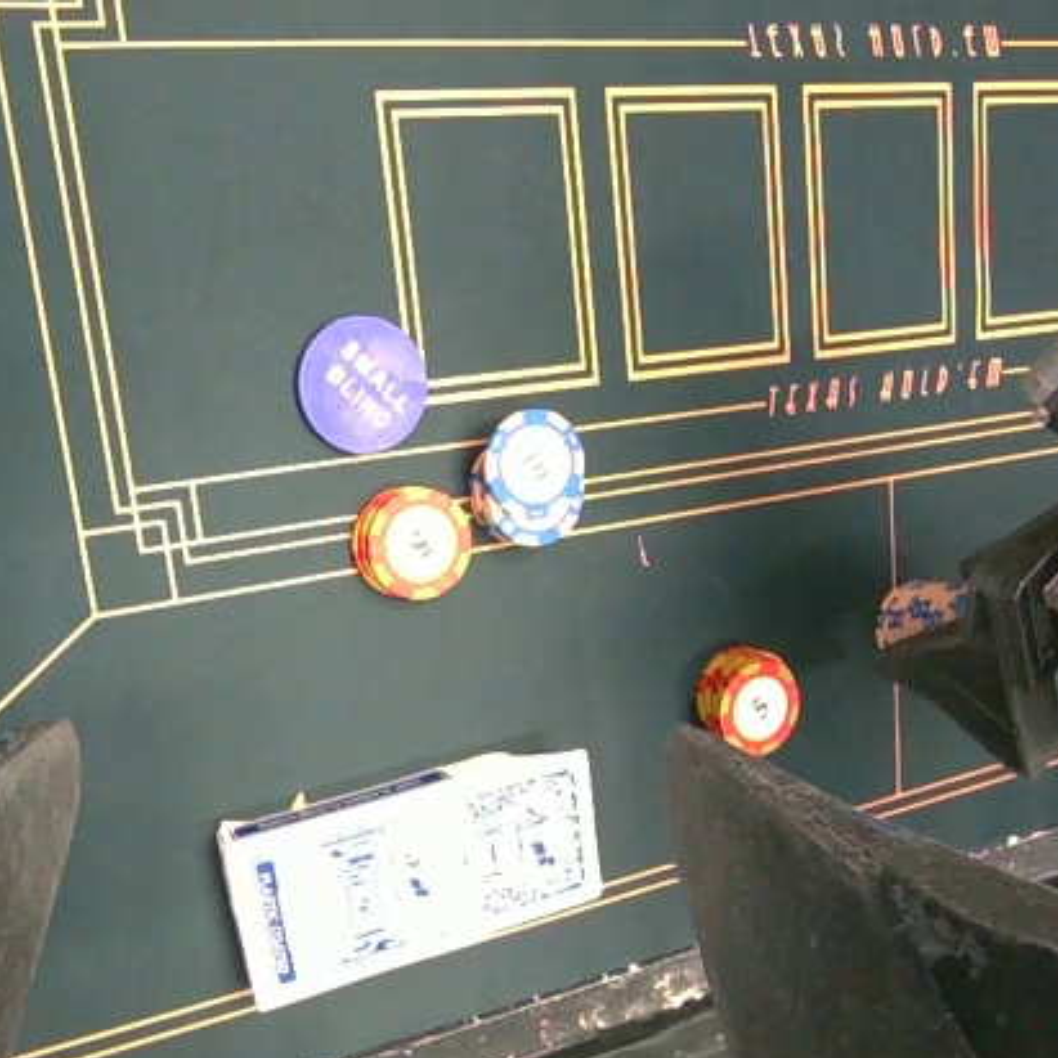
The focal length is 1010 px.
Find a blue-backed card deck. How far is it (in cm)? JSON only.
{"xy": [374, 881], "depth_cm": 36.9}
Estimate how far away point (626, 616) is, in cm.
41.0
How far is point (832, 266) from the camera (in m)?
0.418
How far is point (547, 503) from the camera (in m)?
0.372
